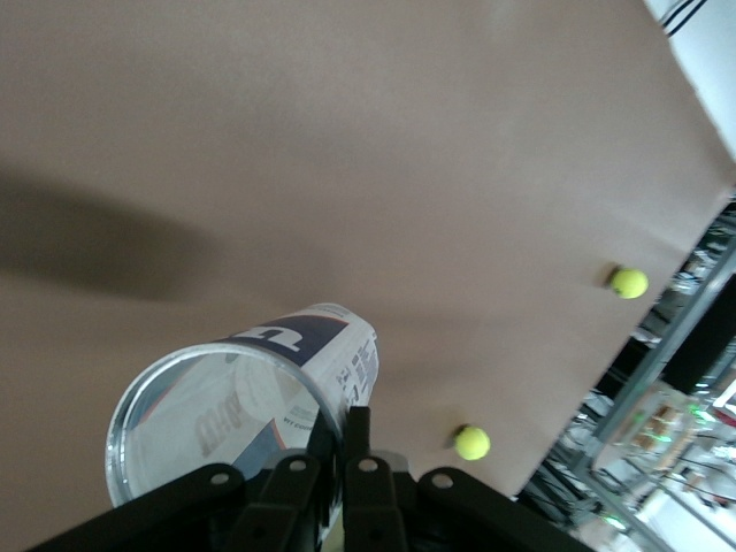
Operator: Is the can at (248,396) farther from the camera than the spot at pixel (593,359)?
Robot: no
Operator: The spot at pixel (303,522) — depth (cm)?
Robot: about 10.0 cm
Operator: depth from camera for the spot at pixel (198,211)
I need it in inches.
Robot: about 15.3 in
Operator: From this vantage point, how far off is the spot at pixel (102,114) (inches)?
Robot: about 12.4 in
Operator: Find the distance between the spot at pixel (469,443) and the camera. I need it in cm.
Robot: about 92.8 cm
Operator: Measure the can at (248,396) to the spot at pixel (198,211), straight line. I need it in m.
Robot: about 0.226 m
